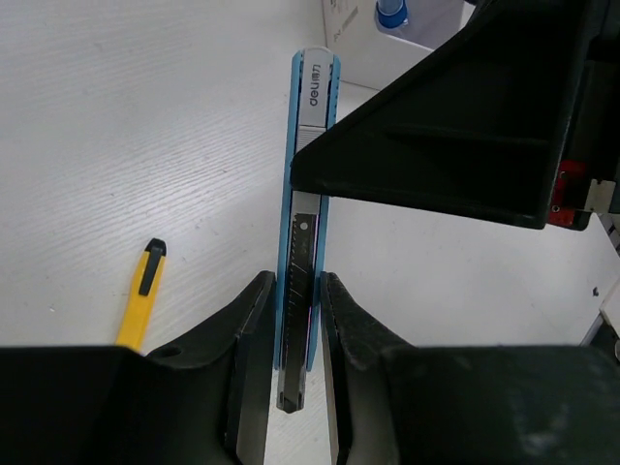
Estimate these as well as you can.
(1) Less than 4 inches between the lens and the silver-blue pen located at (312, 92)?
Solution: no
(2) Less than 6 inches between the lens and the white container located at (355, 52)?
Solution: no
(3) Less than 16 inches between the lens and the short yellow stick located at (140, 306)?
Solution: yes
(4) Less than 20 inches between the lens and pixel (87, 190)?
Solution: yes
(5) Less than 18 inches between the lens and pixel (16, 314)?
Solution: yes
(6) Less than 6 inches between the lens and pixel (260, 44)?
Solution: no
